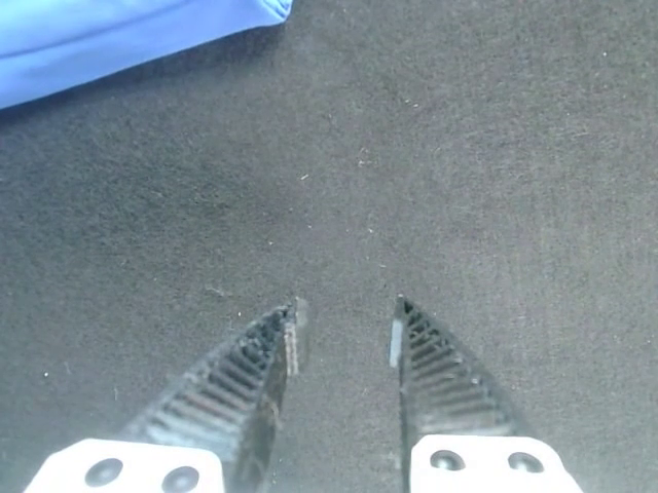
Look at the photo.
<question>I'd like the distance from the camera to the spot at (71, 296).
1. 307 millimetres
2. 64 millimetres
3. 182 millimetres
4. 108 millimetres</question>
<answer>3.</answer>
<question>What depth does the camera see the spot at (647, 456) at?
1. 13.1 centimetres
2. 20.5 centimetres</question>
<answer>2.</answer>
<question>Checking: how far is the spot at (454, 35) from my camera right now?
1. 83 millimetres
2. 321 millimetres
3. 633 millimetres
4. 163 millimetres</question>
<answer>4.</answer>
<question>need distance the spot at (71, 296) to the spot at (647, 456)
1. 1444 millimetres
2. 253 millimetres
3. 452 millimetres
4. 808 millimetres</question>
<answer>2.</answer>
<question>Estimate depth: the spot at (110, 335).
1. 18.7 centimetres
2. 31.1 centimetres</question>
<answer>1.</answer>
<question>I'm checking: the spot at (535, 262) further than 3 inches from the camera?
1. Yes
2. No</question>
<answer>1.</answer>
